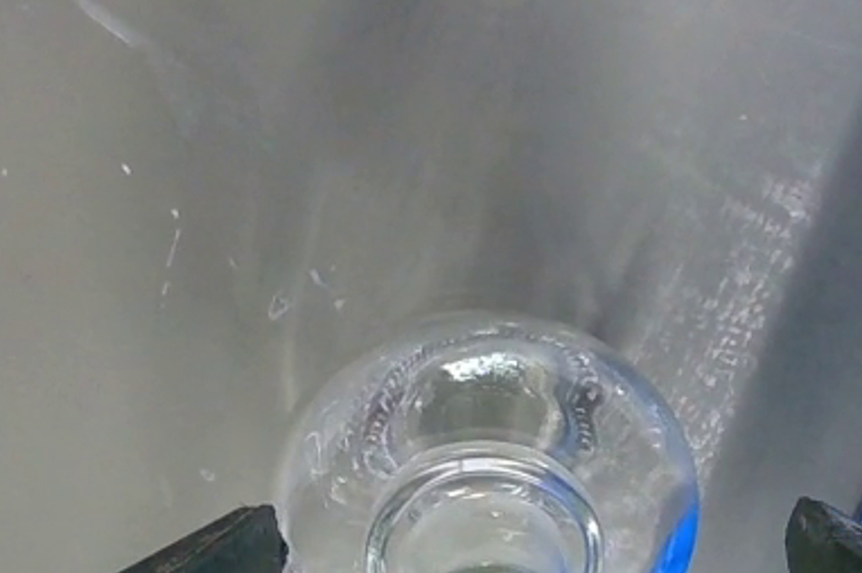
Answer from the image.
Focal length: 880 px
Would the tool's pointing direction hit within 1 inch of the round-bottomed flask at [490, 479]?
yes
